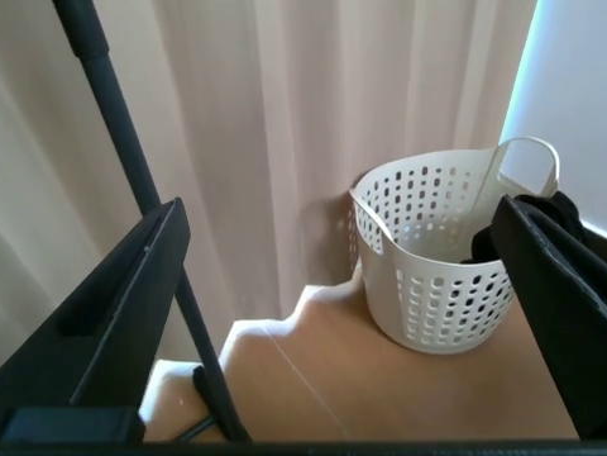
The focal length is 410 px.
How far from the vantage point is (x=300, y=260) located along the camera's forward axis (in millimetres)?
997

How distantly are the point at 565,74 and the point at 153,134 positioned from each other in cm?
95.0

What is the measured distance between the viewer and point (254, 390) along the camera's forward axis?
901 mm

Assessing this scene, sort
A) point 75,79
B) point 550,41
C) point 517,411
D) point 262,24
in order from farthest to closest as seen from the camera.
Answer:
point 550,41 > point 517,411 > point 262,24 > point 75,79

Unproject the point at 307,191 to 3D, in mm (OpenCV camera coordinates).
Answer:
(11, -78, 892)

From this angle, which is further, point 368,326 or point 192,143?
point 368,326

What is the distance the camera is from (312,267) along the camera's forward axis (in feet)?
3.418

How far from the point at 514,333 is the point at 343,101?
2.183 ft

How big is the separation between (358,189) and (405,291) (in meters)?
0.257

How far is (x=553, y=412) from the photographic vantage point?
2.643 feet

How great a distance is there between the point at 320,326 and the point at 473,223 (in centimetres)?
46.3

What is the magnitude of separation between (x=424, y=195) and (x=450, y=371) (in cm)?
42.3

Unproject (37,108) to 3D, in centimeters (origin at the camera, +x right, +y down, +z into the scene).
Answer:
(-34.7, -15.6, 54.4)

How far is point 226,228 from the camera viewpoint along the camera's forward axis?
2.736 ft

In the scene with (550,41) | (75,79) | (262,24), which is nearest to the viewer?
(75,79)

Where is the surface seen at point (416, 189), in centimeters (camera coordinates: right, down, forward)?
(28.4, -9.7, 103.1)

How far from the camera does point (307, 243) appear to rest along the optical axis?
98.8 centimetres

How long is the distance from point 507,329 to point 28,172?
995 millimetres

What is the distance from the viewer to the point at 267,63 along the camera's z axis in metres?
0.645

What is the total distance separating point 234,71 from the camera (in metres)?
0.632

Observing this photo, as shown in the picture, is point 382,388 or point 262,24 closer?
point 262,24

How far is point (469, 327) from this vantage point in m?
0.842
